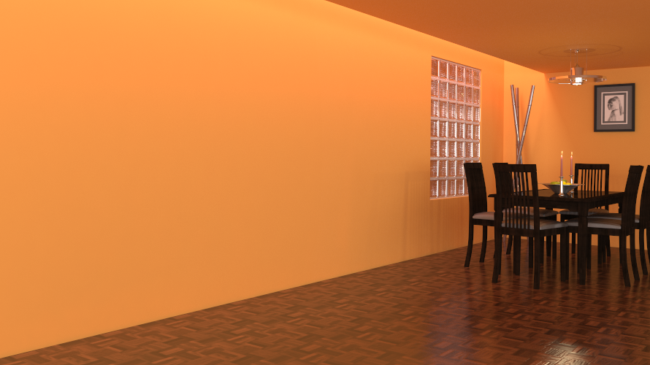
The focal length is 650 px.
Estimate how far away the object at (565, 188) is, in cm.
492.6
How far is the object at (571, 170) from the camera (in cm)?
515.0
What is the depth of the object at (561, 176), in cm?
467.1
